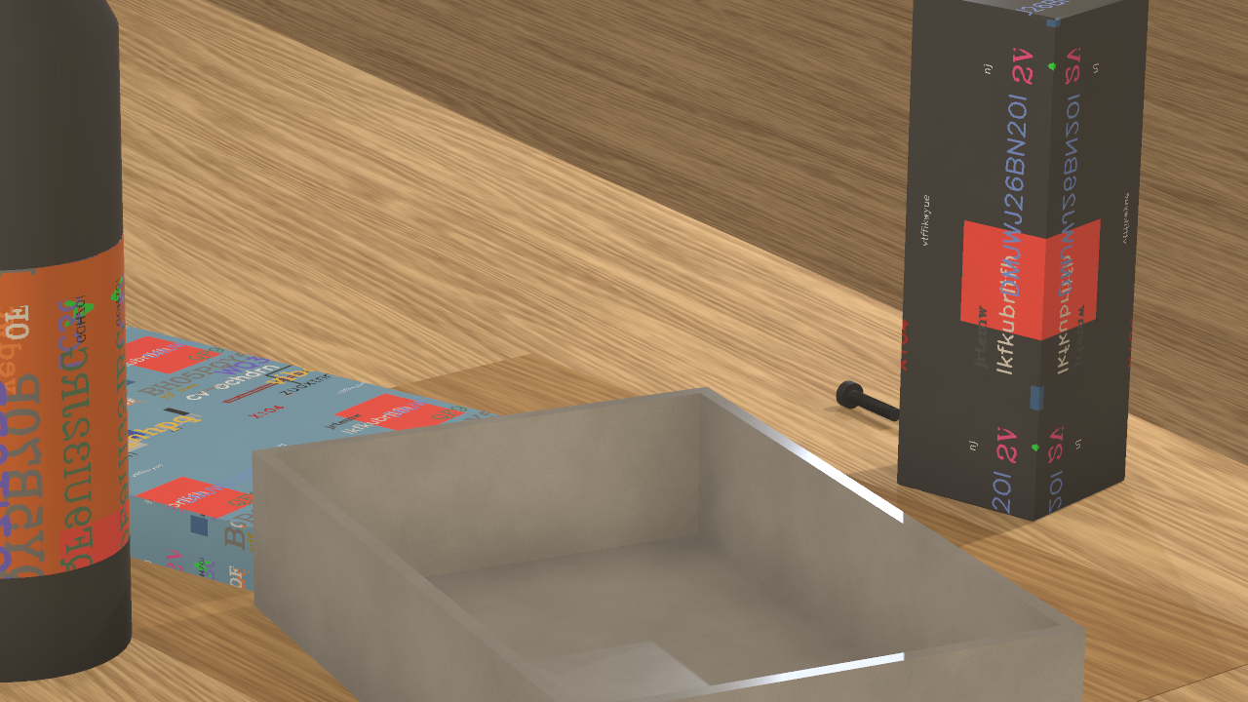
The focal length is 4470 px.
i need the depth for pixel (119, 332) The camera is 1.61 m from pixel (119, 332).
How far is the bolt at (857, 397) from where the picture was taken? Estimated at 1.91 m.
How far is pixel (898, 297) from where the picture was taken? That's 4.12 m.
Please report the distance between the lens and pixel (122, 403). I'd estimate 1.62 m.
